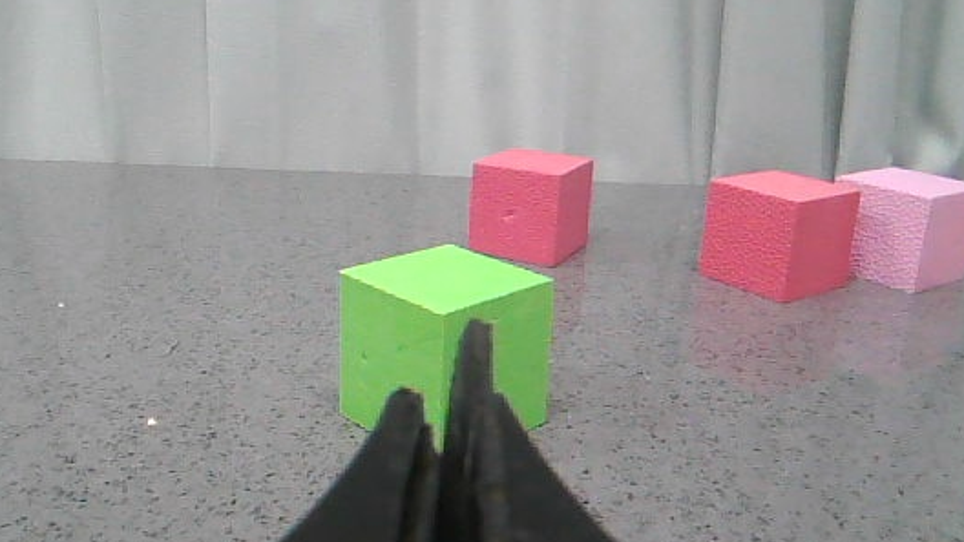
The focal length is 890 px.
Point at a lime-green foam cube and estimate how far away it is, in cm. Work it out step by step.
Position in the image: (408, 305)
Edge pixels: (342, 342), (550, 342)
Apparent size = 550 − 342 = 208 px
Physical size ≈ 8.1 cm
Distance from the camera = focal length × physical size / apparent size = 890 × 8.1 / 208 = 34.7 cm
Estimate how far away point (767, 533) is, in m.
0.29
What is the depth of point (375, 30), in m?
0.76
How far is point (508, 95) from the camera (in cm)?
78.0
